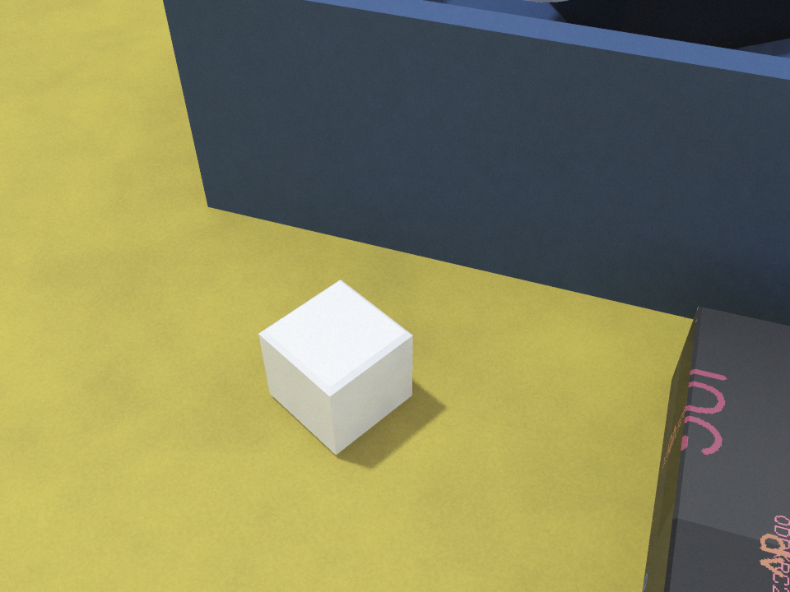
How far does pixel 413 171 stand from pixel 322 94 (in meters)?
0.03

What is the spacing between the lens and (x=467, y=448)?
0.20 meters

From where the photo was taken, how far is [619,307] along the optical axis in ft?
0.78

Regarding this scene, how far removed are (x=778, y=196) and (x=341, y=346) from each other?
0.11 meters

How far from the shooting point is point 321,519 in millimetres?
193

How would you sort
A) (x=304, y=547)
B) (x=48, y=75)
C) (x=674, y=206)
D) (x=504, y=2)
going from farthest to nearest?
(x=504, y=2), (x=48, y=75), (x=674, y=206), (x=304, y=547)

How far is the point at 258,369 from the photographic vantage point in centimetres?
22.3

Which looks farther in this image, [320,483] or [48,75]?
[48,75]

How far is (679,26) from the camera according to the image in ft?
1.01

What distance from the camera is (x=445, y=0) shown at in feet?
1.15

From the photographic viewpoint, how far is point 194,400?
21.6 centimetres

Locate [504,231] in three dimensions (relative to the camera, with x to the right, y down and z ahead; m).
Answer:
(0.030, -0.018, 0.234)

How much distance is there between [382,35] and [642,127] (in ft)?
0.21

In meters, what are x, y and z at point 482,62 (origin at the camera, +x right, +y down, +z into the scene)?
(0.020, -0.054, 0.200)

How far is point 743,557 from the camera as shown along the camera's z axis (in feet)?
0.51

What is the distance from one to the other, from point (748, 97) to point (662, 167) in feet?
0.09

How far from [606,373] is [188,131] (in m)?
0.17

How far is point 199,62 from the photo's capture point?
0.748ft

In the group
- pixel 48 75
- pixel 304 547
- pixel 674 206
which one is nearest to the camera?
pixel 304 547

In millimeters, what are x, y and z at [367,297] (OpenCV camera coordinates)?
(-8, 0, 240)

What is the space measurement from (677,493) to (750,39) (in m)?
0.22

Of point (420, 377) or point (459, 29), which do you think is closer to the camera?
point (459, 29)
